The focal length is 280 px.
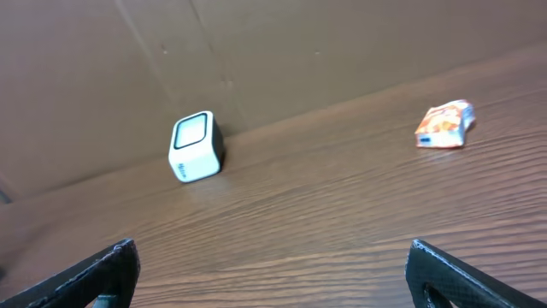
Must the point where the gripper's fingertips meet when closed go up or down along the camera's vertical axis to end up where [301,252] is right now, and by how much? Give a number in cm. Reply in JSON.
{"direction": "down", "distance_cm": 7.5}

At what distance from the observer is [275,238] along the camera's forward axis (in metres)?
0.335

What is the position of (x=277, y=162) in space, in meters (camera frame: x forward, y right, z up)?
(0.479, 0.011, -0.017)

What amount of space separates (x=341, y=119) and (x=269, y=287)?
0.347 metres

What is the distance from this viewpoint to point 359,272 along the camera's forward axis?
0.260 metres

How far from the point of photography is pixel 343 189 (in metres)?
0.365

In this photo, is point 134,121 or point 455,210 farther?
point 134,121

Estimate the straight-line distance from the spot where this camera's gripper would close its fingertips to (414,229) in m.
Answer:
0.237

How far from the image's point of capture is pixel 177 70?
0.599 m

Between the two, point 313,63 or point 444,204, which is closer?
point 444,204

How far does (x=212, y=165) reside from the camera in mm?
513

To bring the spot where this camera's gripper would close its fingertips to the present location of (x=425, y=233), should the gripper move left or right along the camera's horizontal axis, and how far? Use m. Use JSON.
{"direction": "right", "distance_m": 0.151}

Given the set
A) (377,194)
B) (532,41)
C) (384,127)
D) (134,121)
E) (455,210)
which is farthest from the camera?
(134,121)

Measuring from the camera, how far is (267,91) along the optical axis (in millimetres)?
601

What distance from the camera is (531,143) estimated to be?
316 mm

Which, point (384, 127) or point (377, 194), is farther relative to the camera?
point (384, 127)

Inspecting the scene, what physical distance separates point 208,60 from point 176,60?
0.234ft

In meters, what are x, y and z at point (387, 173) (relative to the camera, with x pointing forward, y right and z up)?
(0.360, 0.152, -0.027)

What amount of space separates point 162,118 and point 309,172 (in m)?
0.414

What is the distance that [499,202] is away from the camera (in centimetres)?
26.9

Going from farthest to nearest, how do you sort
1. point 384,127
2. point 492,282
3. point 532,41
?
point 532,41, point 384,127, point 492,282

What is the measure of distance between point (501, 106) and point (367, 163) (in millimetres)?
209

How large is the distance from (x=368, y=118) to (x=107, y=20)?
55.3cm

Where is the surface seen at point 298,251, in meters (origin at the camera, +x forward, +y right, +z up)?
(0.307, 0.031, -0.110)

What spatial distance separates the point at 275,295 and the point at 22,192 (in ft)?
3.198

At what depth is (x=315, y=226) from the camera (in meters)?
0.329

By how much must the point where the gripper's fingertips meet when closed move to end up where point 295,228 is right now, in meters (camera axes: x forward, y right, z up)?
(0.242, 0.030, -0.057)
